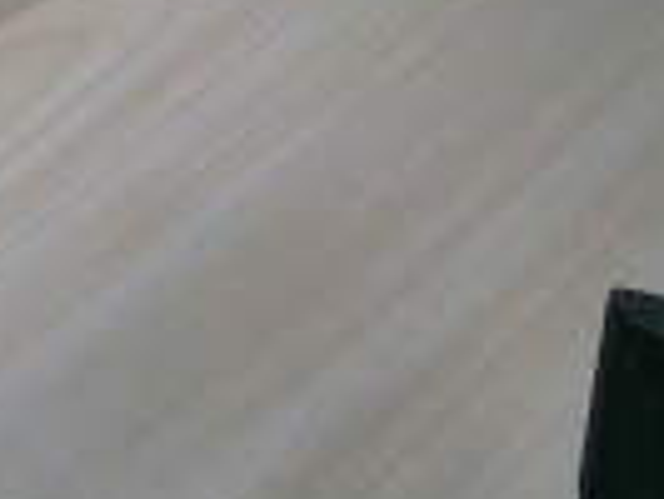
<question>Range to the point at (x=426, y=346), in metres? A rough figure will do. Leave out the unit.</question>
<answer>0.19</answer>
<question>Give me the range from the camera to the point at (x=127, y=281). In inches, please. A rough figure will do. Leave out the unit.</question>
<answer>7</answer>
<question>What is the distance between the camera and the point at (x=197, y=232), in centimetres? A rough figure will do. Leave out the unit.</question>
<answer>19</answer>
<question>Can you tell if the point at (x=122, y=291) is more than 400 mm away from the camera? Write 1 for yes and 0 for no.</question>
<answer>0</answer>
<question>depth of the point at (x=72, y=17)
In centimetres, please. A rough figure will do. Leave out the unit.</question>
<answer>22</answer>
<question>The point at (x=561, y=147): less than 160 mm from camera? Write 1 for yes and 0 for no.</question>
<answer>0</answer>
